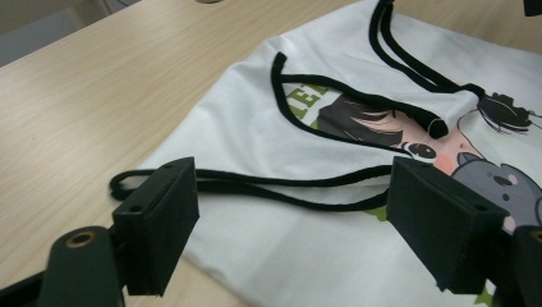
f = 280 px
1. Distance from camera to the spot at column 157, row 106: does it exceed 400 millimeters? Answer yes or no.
No.
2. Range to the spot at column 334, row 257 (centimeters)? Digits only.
15.9
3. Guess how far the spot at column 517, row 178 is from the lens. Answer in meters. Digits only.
0.186
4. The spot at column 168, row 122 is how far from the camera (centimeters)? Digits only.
23.9
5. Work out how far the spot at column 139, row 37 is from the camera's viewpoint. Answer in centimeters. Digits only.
33.3
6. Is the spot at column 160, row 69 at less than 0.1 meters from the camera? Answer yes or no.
No.
